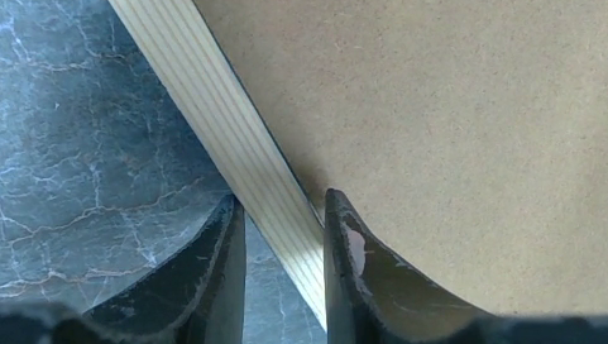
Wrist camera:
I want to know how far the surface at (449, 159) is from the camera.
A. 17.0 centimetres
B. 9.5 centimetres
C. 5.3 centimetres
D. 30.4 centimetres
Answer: A.
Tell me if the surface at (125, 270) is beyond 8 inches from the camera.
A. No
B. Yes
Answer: A.
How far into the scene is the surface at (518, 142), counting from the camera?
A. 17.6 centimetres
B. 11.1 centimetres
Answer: A.
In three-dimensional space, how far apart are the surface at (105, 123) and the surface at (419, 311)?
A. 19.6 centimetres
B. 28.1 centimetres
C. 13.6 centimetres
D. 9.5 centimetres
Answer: D.
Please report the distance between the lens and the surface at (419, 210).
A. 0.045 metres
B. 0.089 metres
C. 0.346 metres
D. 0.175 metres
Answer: D.
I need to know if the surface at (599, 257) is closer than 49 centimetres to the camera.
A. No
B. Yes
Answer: B.
